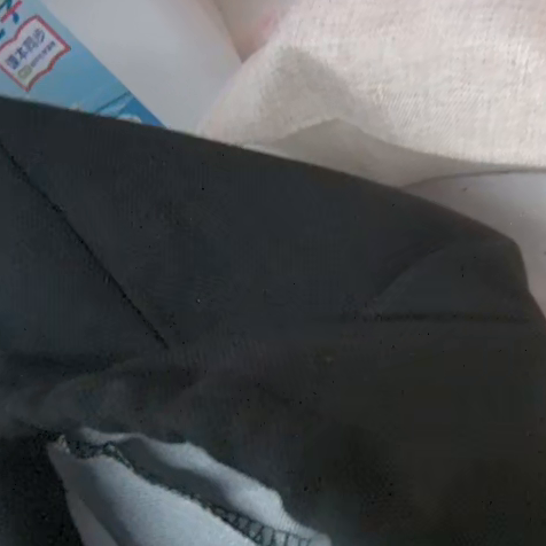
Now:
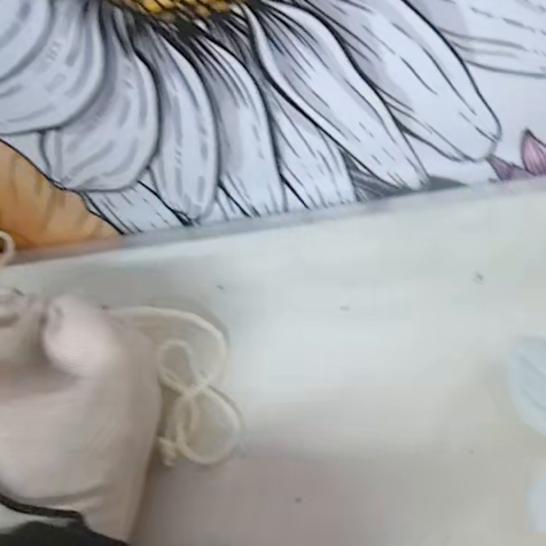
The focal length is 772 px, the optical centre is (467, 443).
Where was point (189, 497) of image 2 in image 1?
out of view
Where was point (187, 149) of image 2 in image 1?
out of view
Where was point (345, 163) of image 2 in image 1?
out of view
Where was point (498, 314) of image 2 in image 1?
out of view
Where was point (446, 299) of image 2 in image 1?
out of view
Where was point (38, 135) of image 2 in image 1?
out of view
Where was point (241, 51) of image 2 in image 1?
out of view
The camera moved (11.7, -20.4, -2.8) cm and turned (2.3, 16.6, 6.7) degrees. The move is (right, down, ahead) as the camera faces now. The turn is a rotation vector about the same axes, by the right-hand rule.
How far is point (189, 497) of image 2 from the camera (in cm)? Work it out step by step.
Match in image 1: out of view, so can't triangulate
Estimated depth ~ 33.5 cm
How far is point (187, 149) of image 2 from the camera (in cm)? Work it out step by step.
Match in image 1: out of view, so can't triangulate
Estimated depth ~ 40.2 cm
